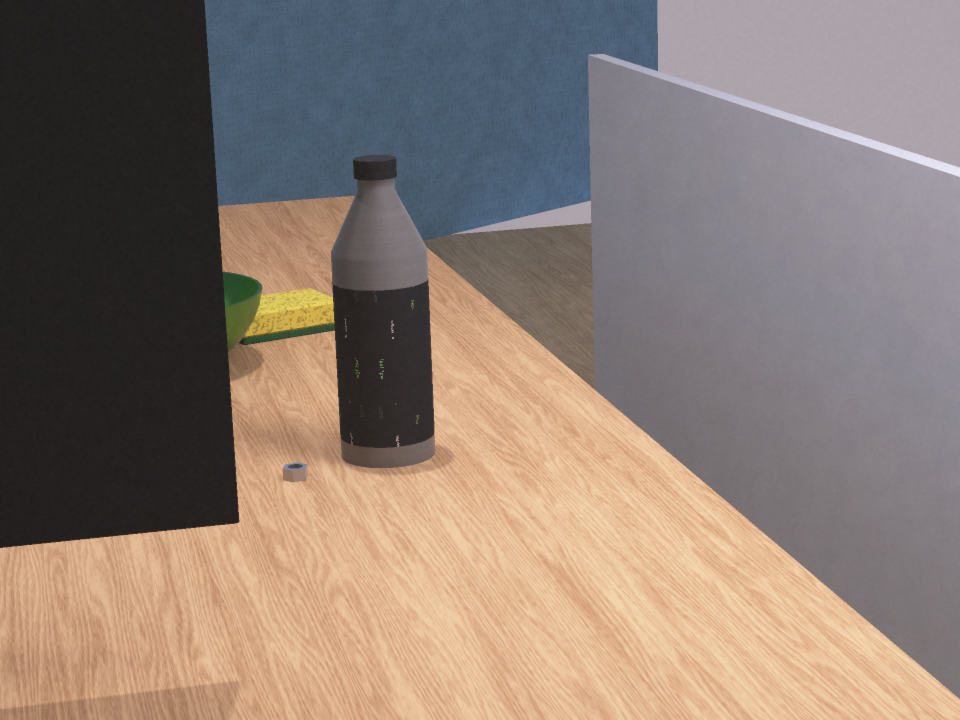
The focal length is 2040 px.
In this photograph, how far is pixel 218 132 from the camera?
218.16 inches

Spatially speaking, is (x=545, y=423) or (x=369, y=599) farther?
(x=545, y=423)

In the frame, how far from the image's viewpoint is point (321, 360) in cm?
173.6

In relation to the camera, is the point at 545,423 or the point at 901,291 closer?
the point at 545,423

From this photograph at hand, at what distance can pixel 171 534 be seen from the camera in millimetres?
1315

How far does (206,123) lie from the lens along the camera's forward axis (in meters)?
1.035

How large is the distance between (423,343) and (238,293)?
380 mm

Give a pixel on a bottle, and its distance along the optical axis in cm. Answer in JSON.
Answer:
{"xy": [382, 326], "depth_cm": 141.0}

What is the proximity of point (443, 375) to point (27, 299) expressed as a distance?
2.200 ft

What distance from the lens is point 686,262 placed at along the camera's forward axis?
2.270 metres

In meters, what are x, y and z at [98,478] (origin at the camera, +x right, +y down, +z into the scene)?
(-0.199, 0.062, 1.067)

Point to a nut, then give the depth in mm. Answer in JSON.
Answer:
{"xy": [295, 472], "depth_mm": 1411}

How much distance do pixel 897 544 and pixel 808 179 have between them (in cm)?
35.7

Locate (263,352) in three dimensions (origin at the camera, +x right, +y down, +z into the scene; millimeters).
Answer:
(-188, -7, 1770)

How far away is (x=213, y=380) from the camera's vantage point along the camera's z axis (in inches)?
42.04

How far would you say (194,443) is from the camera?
107.4cm

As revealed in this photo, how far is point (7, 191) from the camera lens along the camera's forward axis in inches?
40.20

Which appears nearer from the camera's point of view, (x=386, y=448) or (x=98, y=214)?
(x=98, y=214)

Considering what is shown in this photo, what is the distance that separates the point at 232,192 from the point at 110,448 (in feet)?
15.090
